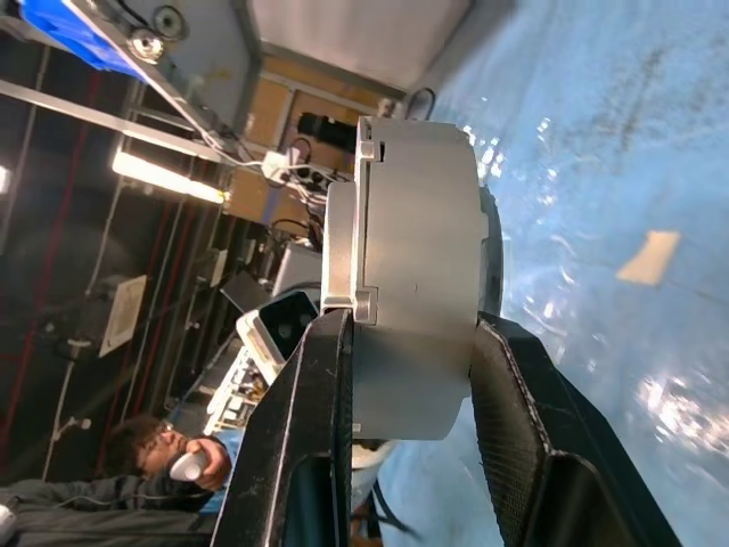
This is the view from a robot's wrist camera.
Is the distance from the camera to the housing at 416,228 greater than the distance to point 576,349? no
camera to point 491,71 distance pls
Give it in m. 0.464 m
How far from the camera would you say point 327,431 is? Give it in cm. 6.4 cm
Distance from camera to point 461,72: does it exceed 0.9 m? no
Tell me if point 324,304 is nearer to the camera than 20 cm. yes
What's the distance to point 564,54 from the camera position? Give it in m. 0.313 m
